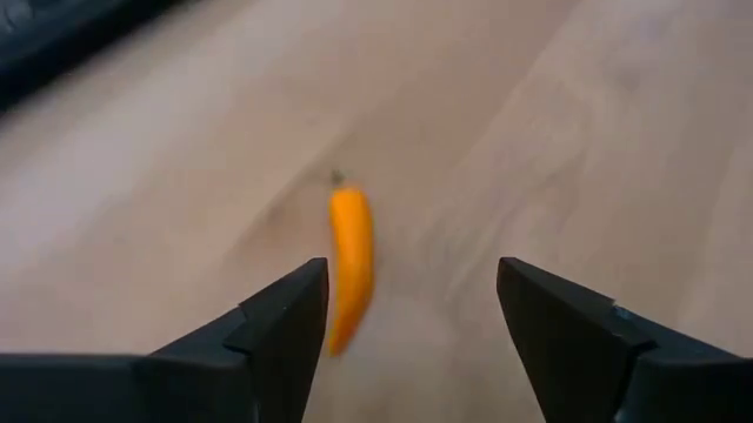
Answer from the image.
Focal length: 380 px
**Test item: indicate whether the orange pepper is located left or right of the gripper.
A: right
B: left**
B

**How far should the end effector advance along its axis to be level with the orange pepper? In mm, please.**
12 millimeters

